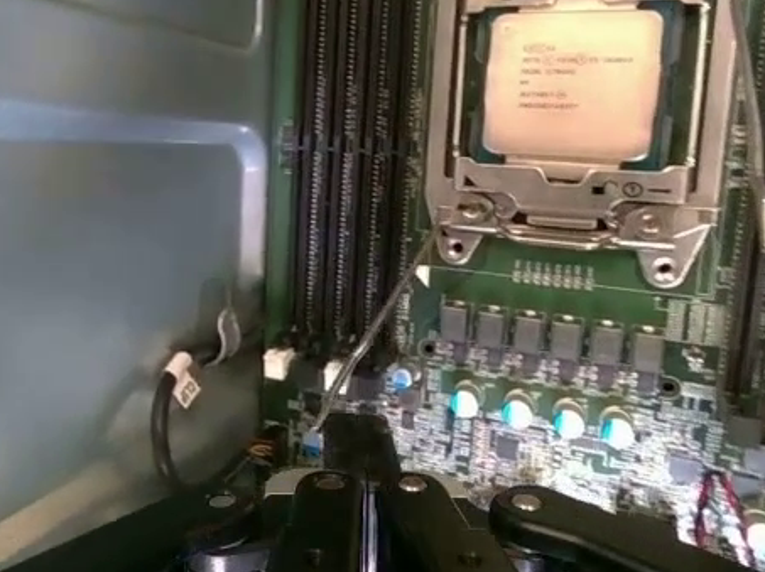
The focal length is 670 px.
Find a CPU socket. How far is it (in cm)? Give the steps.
Location: (581, 93)
Endpoints: (435, 67), (733, 86)
Size in the image = sqrt((733 - 435)**2 + (86 - 67)**2) = 299 px
Actual size ~ 7.6 cm
Depth = focal length * actual size / size in the image = 670 * 7.6 / 299 = 17.0 cm
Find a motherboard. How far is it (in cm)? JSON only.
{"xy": [563, 48], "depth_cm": 17.3}
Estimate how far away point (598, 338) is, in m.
0.18
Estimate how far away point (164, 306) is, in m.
0.19
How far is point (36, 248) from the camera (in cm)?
14.1
